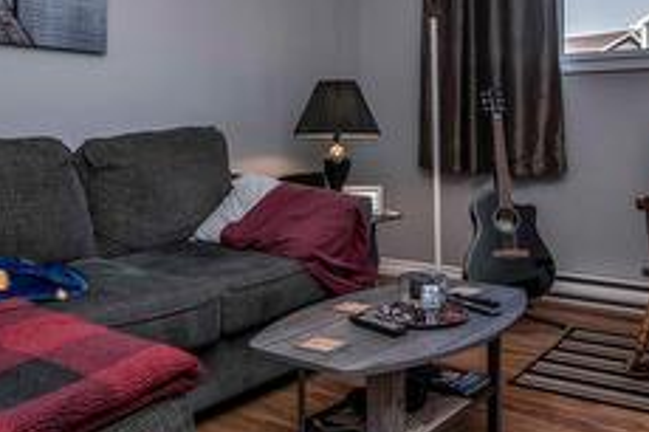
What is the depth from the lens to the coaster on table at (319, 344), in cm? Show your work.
Opposite edges: (300, 341), (343, 347)
Real size across the line of sight: about 10.1 cm
Size in the image = sqrt((343 - 300)^2 + (347 - 341)^2) = 43 px
Focal length: about 690 px
Depth = focal length * real size / size in the image = 690 * 10.1 / 43 = 162.1 cm
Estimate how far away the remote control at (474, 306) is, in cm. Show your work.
Opposite edges: (453, 299), (500, 312)
Real size across the line of sight: about 13.5 cm
Size in the image = sqrt((500 - 453)^2 + (312 - 299)^2) = 49 px
Depth = focal length * real size / size in the image = 690 * 13.5 / 49 = 190.1 cm
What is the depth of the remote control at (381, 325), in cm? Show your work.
Opposite edges: (350, 315), (406, 333)
Real size across the line of sight: about 14.7 cm
Size in the image = sqrt((406 - 350)^2 + (333 - 315)^2) = 59 px
Depth = focal length * real size / size in the image = 690 * 14.7 / 59 = 171.9 cm
